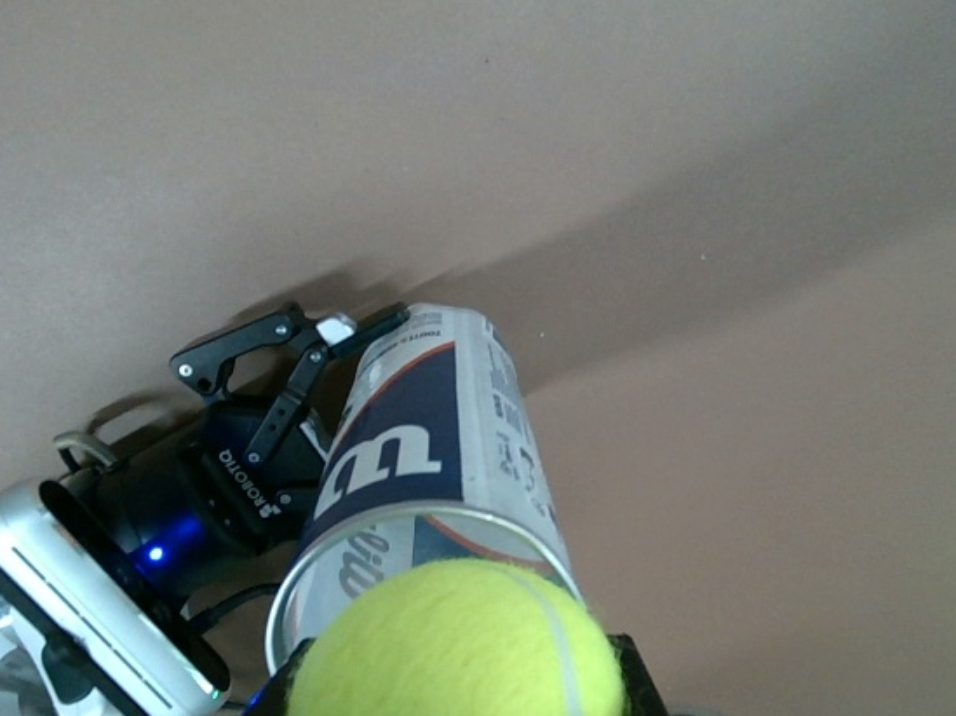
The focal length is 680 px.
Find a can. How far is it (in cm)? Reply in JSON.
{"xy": [434, 474], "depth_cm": 16.4}
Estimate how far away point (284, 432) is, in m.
0.309
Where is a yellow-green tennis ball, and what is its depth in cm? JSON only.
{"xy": [458, 699], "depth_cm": 10.6}
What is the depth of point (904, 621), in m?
0.456
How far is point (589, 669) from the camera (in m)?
0.119
